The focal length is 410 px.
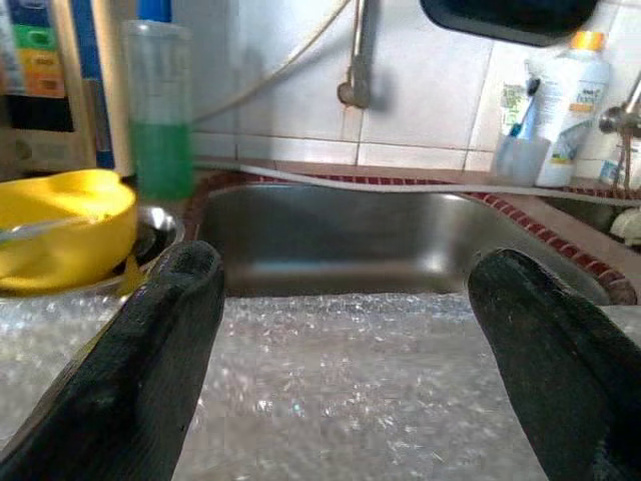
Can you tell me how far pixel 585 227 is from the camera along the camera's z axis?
49.9 cm

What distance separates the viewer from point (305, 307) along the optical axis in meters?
0.251

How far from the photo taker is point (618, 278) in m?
0.384

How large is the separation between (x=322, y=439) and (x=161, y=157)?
0.341 m

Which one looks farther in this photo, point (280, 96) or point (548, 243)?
point (280, 96)

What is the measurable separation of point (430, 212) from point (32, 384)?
0.524 m

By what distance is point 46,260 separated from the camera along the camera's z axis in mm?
228

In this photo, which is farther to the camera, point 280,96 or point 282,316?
point 280,96

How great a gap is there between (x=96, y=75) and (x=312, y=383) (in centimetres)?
35.8

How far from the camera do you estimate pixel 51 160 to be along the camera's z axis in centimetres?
40.5

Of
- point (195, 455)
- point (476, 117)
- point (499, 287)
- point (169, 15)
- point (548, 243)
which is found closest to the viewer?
point (499, 287)

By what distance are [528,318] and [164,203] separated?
0.411 meters

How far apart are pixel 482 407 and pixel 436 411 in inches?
0.94

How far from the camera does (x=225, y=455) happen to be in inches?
6.47

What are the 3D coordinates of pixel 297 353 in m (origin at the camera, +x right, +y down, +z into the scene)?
(-0.014, 0.060, 0.216)

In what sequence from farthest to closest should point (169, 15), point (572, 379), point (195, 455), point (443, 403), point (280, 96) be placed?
point (280, 96) > point (169, 15) > point (443, 403) > point (195, 455) > point (572, 379)

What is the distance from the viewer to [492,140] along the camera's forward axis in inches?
26.78

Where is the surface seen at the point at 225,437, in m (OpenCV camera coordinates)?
(-0.042, 0.084, 0.171)

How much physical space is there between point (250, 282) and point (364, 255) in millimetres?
177

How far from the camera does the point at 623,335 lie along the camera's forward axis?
6.6 centimetres

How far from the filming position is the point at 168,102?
1.301 feet

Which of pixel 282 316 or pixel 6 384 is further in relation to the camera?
pixel 282 316

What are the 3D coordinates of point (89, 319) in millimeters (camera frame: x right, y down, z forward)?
(-129, 43, 221)
